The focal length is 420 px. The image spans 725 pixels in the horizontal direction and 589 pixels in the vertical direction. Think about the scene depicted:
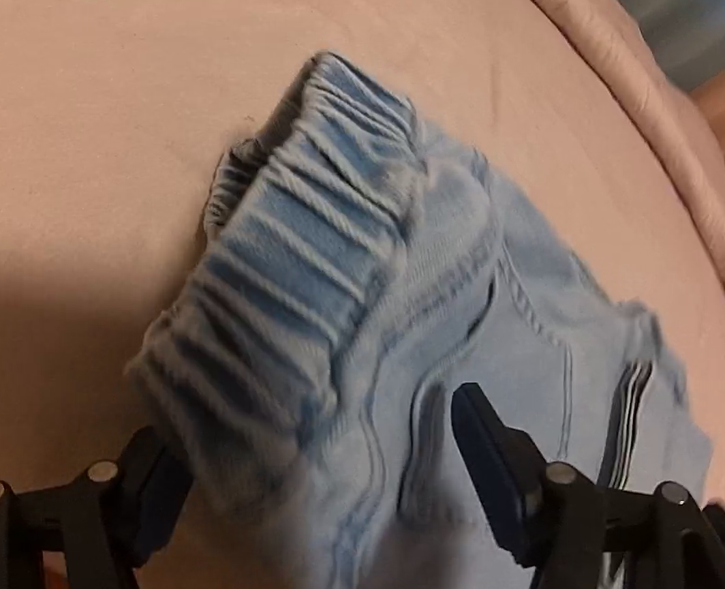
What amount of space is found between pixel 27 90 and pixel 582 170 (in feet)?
1.227

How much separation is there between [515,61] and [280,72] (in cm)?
26.8

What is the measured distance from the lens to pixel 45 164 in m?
0.095

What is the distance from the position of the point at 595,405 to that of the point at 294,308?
0.635 ft

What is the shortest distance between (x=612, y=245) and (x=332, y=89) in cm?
29.1

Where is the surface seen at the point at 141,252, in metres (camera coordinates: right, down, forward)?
(-0.062, -0.011, 0.106)

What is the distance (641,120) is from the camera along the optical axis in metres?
0.542

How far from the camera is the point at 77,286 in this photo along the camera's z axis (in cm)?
9.4

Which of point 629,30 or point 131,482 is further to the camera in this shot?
point 629,30

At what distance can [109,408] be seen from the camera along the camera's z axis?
3.56 inches

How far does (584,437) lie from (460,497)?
0.322 feet

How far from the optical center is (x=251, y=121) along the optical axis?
14.0cm

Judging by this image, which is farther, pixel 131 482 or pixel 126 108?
pixel 126 108

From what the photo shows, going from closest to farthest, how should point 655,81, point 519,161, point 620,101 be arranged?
point 519,161, point 620,101, point 655,81

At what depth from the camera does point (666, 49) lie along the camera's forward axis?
37.00 inches

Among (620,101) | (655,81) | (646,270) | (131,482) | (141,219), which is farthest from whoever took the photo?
(655,81)

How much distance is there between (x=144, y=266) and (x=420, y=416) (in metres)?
0.096

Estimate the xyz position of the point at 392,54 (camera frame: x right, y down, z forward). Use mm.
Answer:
(18, -133, 207)

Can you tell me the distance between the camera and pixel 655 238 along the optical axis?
40.4 cm

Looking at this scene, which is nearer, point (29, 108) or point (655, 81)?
point (29, 108)

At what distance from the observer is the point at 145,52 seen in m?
0.124

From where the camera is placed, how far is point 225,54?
5.65 inches

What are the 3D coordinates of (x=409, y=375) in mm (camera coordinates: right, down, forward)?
(15, 25, 131)
